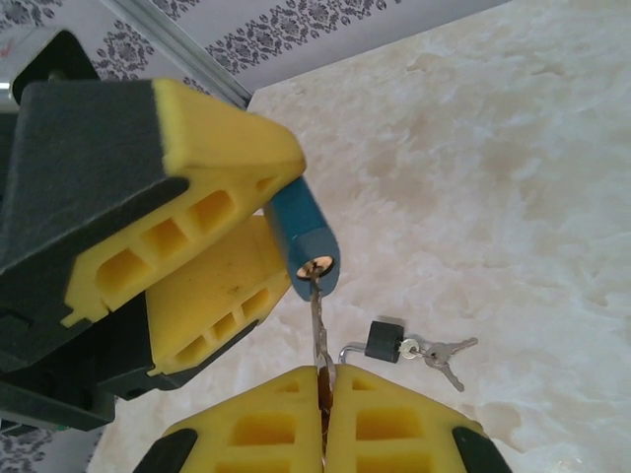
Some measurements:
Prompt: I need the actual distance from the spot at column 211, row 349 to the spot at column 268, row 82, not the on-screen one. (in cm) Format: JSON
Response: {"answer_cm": 68.4}

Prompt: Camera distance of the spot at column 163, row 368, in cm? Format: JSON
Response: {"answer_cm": 11.6}

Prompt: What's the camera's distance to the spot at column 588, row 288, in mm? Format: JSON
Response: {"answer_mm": 265}

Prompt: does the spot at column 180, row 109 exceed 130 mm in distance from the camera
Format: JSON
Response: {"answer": false}

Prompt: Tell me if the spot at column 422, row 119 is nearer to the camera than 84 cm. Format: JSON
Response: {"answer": true}

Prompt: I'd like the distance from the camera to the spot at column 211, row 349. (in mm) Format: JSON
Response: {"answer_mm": 128}

